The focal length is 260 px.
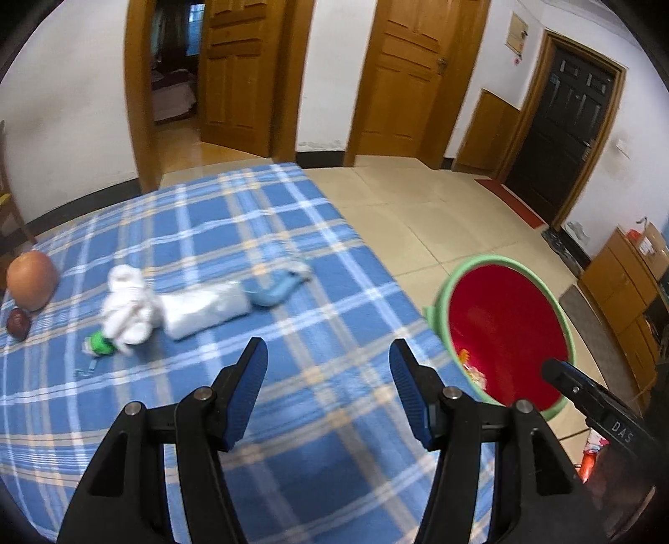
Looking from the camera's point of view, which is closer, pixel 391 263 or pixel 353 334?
pixel 353 334

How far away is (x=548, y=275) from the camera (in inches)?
51.12

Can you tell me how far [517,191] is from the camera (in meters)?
2.177

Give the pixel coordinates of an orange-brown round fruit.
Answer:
(31, 280)

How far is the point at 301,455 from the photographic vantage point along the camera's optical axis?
140 mm

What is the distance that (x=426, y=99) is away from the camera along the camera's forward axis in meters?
1.661

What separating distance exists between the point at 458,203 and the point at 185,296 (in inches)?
74.76

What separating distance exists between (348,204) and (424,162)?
121.6 centimetres

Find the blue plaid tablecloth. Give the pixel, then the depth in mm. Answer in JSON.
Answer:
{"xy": [217, 234], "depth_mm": 262}

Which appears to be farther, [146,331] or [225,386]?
[146,331]

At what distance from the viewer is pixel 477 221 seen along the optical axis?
5.057ft

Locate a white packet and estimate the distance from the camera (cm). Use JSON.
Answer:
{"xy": [205, 307], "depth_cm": 17.7}

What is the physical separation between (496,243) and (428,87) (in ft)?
4.483

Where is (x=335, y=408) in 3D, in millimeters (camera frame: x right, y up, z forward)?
(3, -93, 166)

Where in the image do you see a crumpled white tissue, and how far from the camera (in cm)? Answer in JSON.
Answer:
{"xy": [125, 305], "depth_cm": 13.9}

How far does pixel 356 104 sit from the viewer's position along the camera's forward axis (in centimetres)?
134.7

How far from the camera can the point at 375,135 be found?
1786 millimetres

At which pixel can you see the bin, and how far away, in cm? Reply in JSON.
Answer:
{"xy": [508, 268], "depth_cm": 32.6}

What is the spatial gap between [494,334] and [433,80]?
2.107 m

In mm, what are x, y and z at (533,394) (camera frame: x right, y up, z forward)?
(314, -183, 276)

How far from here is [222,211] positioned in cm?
28.7

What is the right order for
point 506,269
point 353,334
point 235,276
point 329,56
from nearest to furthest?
point 353,334 < point 235,276 < point 506,269 < point 329,56
